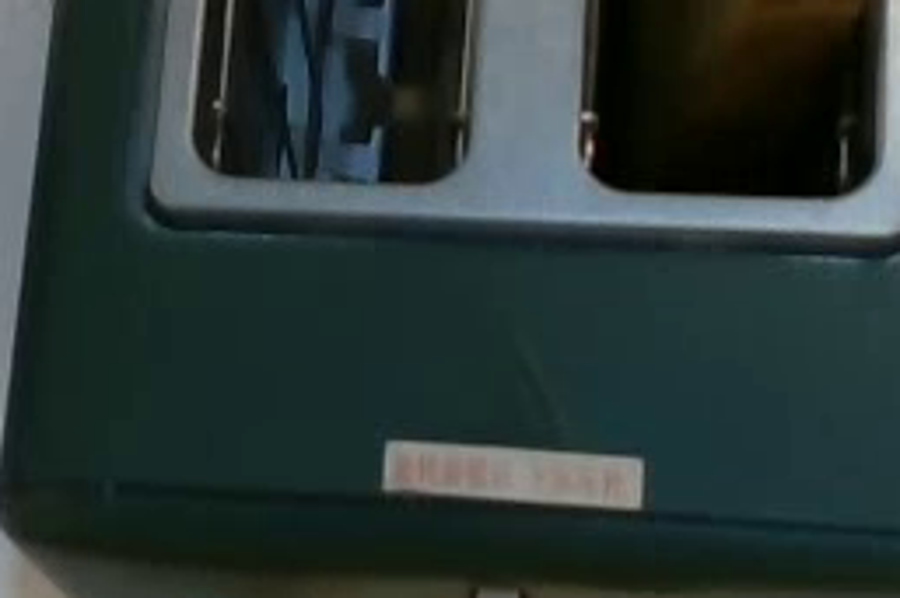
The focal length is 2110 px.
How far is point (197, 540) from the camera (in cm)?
26.0
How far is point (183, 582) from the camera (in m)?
0.273
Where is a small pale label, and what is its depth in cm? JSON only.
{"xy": [509, 477], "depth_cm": 25.3}
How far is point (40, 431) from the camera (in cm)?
26.5
